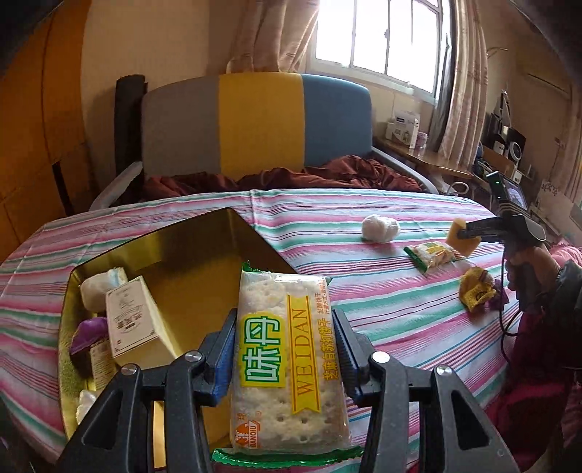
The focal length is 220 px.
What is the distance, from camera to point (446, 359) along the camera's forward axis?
0.19m

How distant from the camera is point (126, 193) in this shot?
722 millimetres

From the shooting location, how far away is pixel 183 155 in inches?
33.33

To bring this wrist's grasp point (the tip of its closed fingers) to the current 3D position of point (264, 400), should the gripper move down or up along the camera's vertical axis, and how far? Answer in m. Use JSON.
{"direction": "down", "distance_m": 0.024}

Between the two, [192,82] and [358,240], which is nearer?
[358,240]

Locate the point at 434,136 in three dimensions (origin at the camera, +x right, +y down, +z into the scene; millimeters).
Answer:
(1180, -934, 1308)

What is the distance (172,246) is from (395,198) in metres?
0.53

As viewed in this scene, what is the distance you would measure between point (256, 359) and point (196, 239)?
273 millimetres

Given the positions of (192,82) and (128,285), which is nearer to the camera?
(128,285)

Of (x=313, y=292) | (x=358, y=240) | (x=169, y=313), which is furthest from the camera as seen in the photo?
(x=358, y=240)

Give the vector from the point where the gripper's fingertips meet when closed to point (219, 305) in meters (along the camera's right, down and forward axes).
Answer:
(-0.079, 0.027, 0.124)

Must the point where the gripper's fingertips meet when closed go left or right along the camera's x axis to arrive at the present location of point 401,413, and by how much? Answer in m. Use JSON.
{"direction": "right", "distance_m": 0.035}

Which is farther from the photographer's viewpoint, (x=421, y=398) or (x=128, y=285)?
(x=128, y=285)

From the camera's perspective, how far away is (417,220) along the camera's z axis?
1.491ft

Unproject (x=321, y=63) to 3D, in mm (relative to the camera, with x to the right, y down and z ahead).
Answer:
(211, -1134, 962)

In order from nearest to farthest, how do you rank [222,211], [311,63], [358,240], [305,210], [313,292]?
[313,292], [222,211], [358,240], [305,210], [311,63]

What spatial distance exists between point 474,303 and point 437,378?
0.28 meters

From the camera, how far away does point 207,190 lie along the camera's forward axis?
0.55m

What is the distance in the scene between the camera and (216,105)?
2.553 feet

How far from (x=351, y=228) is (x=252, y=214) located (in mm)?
185

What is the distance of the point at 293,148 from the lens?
934 millimetres

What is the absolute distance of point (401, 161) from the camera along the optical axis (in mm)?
1045

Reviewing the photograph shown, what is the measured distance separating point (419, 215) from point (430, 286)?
25.7cm

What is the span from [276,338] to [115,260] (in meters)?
0.29

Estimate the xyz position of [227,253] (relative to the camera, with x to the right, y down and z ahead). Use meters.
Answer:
(-0.087, -0.001, 0.324)

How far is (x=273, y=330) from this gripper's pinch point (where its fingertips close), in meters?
0.03

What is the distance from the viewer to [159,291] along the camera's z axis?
262 mm
